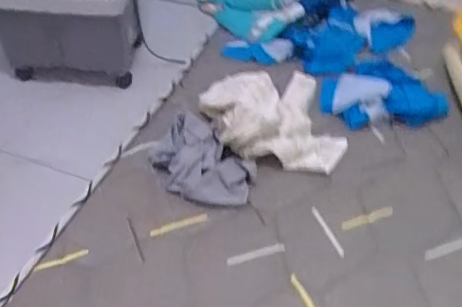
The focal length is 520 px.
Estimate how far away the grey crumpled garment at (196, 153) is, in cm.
101.2
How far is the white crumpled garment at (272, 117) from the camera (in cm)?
107.4
